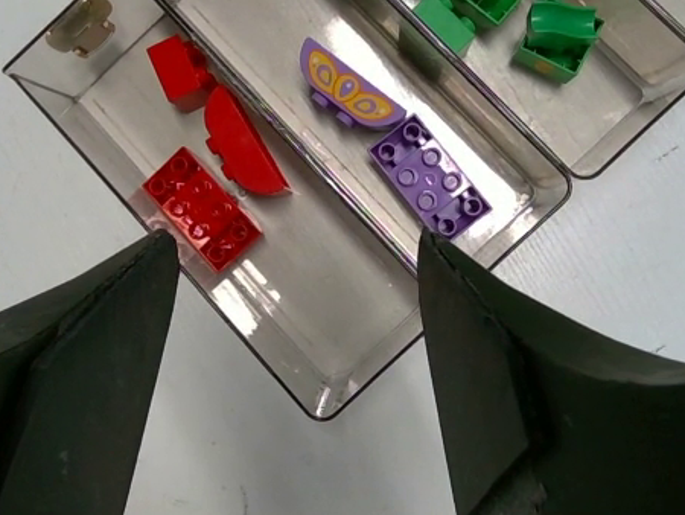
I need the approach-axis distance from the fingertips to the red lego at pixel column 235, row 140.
About 0.13 meters.
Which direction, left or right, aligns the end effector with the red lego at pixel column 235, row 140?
Left.
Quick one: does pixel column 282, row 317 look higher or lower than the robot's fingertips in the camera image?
Lower.
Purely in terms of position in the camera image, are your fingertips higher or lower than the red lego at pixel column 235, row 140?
Lower.
